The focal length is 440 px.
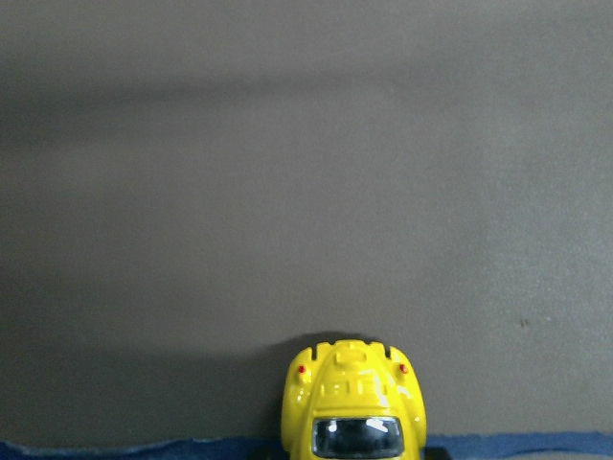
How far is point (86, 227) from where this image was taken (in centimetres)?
16.4

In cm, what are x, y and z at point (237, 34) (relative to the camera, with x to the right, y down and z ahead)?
(-2.5, -7.0, 16.0)

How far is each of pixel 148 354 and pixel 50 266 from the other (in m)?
0.049

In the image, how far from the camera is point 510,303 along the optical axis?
0.528ft

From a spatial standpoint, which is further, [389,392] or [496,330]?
[496,330]

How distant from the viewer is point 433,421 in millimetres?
163

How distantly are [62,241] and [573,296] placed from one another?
0.189 meters

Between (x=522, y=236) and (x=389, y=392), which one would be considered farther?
(x=522, y=236)

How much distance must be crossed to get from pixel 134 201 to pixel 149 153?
0.019 metres

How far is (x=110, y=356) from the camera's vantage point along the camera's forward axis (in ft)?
0.543

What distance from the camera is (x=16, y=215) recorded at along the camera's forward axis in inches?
6.46

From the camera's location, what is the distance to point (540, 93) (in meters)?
0.158

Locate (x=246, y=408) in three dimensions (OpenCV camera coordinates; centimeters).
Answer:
(-2.2, 6.7, 16.5)

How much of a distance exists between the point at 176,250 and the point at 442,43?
0.400 ft

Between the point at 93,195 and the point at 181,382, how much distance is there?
7.7 cm

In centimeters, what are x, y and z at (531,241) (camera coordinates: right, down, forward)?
(8.1, 0.5, 16.0)

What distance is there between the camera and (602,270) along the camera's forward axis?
6.29 inches

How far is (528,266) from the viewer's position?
6.31 inches

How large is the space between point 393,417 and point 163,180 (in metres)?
0.112

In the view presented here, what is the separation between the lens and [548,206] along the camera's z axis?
0.523 ft

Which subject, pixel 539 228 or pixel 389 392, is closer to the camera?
pixel 389 392
